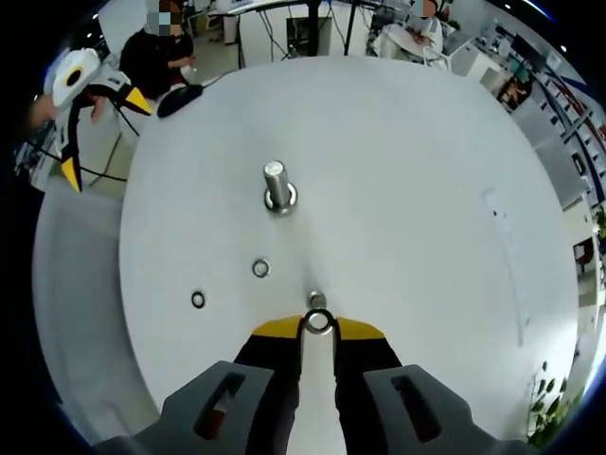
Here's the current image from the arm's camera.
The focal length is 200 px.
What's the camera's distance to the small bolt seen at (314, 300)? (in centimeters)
19.1
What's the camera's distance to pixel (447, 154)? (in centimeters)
26.1
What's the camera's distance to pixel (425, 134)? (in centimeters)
27.4
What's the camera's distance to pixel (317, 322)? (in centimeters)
12.8
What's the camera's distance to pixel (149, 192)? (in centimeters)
23.0
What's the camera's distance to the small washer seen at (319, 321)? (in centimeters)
12.8
